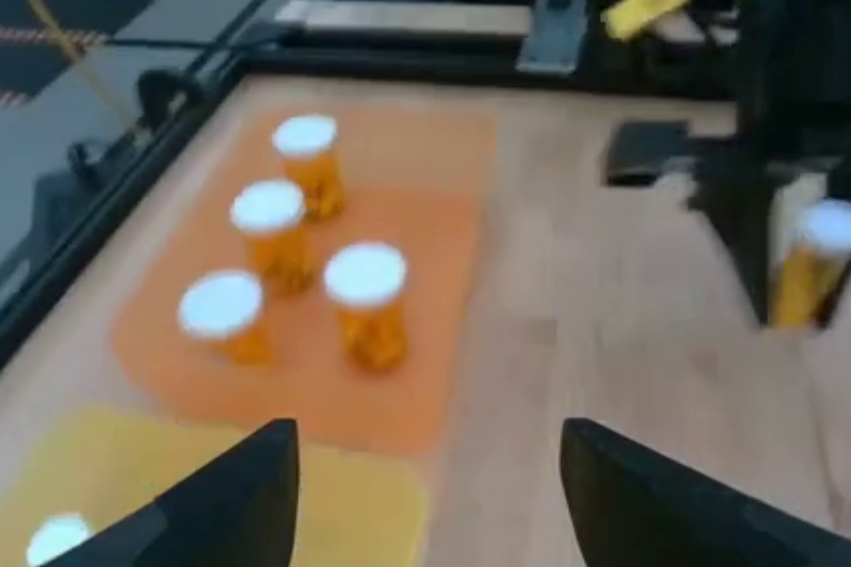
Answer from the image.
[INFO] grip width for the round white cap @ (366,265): 1.7 inches.
